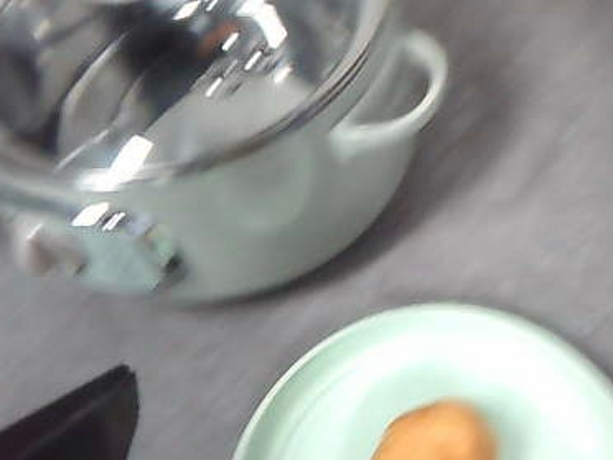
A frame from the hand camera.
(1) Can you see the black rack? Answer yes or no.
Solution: No.
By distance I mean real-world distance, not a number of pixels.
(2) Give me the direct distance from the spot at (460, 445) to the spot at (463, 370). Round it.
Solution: 3 inches.
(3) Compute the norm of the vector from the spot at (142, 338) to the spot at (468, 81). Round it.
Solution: 11 inches.
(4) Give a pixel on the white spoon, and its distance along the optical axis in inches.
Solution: Not found.
